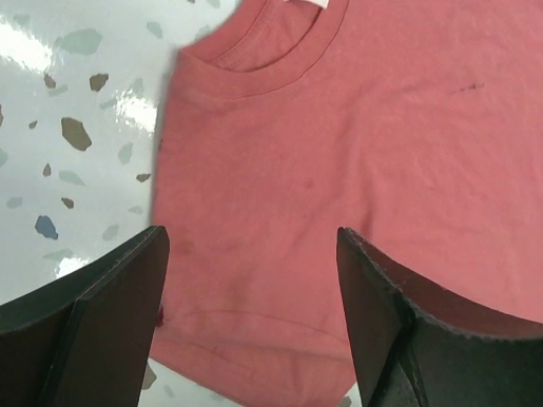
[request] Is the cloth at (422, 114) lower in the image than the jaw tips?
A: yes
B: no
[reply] B
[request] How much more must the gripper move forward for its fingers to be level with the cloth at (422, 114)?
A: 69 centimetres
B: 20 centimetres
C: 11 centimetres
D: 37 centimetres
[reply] B
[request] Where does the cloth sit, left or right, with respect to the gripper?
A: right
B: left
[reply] A
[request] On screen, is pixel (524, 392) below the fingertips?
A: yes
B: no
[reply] A
